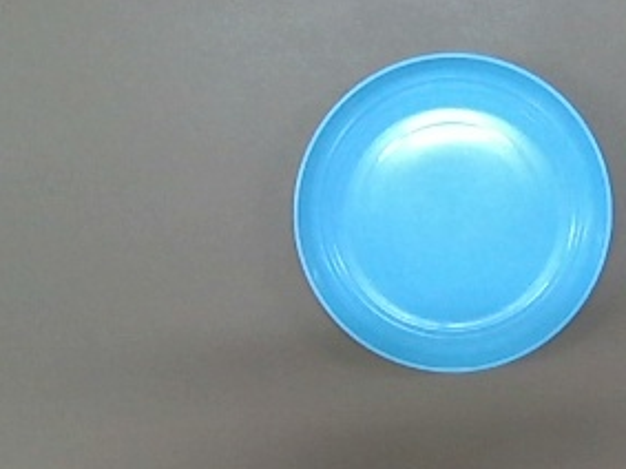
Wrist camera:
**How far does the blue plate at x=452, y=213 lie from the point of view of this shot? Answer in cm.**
55.1 centimeters

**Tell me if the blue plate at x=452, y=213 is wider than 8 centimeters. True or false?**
true

